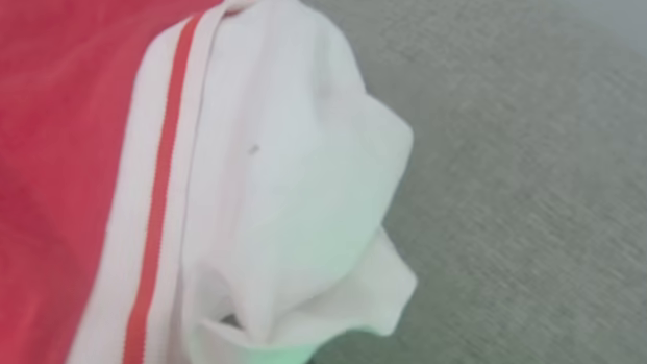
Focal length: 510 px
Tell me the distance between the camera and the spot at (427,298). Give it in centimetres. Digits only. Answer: 16.1
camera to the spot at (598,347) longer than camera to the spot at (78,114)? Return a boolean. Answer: True
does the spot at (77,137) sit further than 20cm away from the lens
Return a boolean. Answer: False
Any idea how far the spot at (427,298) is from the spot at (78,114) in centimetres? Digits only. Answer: 11.6
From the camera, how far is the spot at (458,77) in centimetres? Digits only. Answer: 19.9
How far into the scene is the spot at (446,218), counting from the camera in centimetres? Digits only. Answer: 17.4
